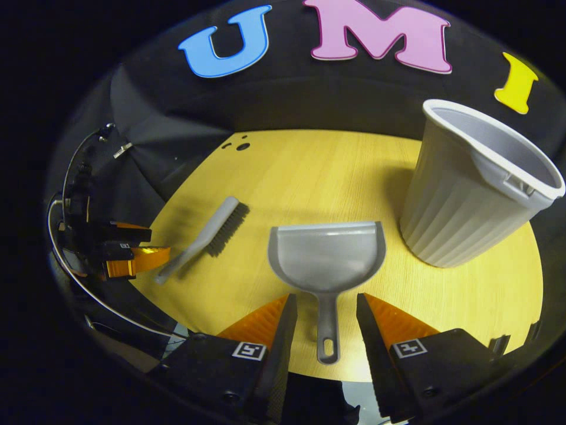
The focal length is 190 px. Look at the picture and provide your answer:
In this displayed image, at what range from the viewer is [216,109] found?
59.0 cm

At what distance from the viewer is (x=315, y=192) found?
15.39 inches

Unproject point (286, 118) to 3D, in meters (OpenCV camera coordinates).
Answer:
(-0.002, -0.362, 0.576)

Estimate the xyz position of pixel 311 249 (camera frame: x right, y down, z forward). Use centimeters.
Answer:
(4.2, 6.5, 28.3)

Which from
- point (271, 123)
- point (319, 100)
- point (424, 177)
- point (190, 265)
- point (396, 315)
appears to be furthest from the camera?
point (271, 123)

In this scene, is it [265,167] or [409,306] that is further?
[265,167]

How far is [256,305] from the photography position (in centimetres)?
26.2

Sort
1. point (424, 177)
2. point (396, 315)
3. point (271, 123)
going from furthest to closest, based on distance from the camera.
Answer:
point (271, 123) > point (424, 177) > point (396, 315)

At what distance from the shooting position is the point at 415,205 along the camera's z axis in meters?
0.211

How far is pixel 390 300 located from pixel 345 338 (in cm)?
9.3

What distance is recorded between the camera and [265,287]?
0.279 m

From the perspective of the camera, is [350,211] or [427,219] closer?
[427,219]

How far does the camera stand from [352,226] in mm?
277

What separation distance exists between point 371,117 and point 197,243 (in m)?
0.571

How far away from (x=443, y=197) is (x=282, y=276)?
0.240 m

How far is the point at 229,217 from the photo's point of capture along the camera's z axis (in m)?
0.354

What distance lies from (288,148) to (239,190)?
21.4 centimetres

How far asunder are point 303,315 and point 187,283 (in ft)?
0.768

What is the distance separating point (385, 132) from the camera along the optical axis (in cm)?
48.3

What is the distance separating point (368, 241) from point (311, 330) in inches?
7.01

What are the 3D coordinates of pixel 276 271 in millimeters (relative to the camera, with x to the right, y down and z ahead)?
(-11, 96, 263)

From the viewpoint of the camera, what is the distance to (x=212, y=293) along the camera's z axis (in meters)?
0.292

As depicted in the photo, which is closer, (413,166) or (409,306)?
(409,306)
